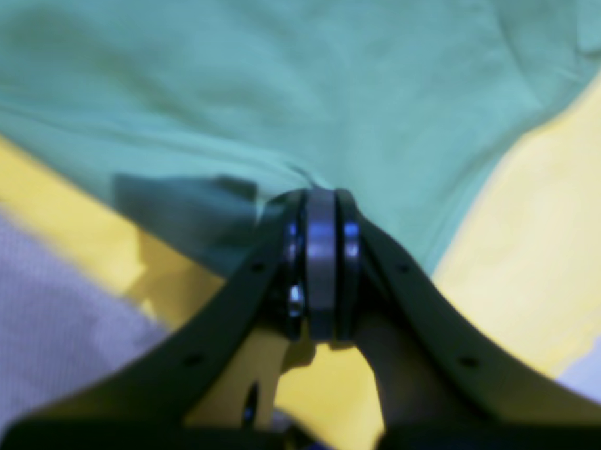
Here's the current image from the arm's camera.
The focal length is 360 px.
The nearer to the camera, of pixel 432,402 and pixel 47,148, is pixel 432,402.
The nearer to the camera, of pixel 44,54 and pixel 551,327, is pixel 44,54.
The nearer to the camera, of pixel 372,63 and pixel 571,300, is pixel 372,63.
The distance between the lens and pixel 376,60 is 16.0 centimetres.
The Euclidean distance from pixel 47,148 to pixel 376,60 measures 13.7 centimetres.
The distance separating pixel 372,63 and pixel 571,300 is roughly 23.3 centimetres.
